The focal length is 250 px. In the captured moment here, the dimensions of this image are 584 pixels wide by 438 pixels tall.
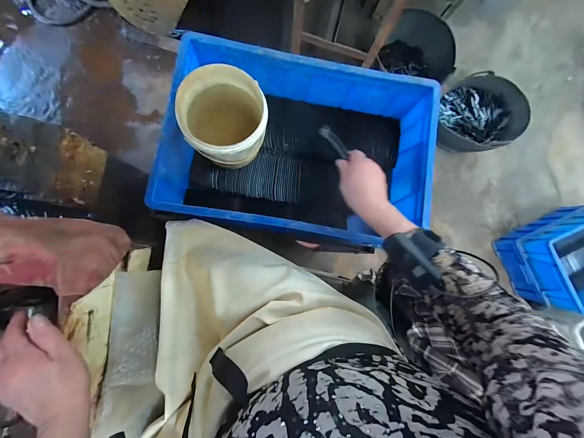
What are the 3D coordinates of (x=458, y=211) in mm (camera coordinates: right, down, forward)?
(928, -39, 1391)

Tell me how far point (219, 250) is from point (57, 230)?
0.891 ft

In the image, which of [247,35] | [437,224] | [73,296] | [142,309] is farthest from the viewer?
[437,224]

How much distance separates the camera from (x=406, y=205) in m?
0.539

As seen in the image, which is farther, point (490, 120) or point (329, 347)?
point (490, 120)

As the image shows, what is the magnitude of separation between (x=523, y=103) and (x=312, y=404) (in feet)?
5.417

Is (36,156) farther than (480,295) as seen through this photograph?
Yes

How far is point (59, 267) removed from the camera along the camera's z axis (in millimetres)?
321

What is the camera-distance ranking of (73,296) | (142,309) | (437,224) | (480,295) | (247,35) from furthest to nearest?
(437,224)
(247,35)
(142,309)
(73,296)
(480,295)

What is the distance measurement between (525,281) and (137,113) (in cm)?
213.1

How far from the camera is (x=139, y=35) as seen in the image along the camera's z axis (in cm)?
118.3

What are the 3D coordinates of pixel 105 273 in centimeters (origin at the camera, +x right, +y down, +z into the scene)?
(-29.2, 8.5, 39.2)

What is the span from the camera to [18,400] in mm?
279

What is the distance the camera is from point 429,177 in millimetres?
479

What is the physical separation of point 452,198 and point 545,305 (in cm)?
66.3

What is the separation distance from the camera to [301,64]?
0.495 m

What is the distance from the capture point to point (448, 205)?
4.483 feet

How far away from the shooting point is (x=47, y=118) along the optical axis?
1.158 metres

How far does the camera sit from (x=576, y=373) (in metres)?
0.166

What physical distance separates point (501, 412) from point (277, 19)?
1343 mm

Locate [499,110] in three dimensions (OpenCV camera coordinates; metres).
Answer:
(1.034, -0.543, 1.247)

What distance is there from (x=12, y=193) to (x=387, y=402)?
71.8 cm

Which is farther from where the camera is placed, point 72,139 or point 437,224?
point 437,224
